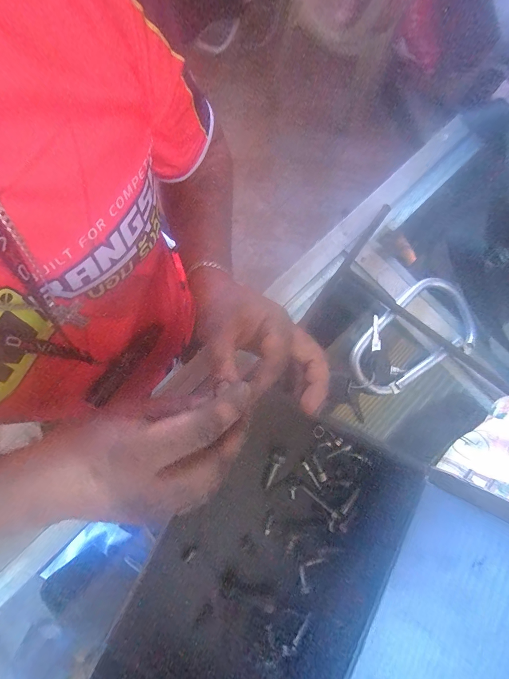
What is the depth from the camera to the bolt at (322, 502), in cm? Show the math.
Edge pixels: (301, 486), (339, 518)
Real size parallel to the image plane ≈ 4.9 cm
Apparent size = √((339 - 301)² + (518 - 486)²) = 50 px
Focal length ≈ 320 px
Distance = focal length × real size / apparent size = 320 × 4.9 / 50 = 31.4 cm
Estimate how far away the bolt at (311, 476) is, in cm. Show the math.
Edge pixels: (302, 461), (320, 489)
Real size parallel to the image plane ≈ 3.3 cm
Apparent size = √((320 - 302)² + (489 - 461)²) = 33 px
Distance = focal length × real size / apparent size = 320 × 3.3 / 33 = 32.0 cm
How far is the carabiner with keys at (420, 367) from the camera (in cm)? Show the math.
Edge pixels: (348, 390), (472, 316)
Real size parallel to the image plane ≈ 15.5 cm
Apparent size = √((472 - 348)² + (390 - 316)²) = 144 px
Distance = focal length × real size / apparent size = 320 × 15.5 / 144 = 34.4 cm
